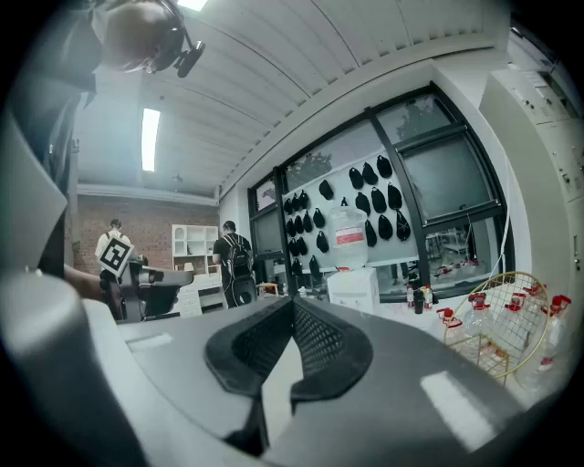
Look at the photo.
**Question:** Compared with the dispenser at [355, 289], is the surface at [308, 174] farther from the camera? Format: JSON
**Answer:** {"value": true}

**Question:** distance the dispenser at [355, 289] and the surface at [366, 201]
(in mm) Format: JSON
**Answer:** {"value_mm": 967}

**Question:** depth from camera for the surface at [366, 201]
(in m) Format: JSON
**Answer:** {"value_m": 1.357}

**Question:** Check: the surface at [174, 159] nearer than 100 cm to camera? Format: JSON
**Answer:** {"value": false}

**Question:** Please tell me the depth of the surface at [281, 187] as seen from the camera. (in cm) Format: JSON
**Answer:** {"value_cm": 229.8}

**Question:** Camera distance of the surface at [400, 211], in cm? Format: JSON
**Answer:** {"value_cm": 116.2}

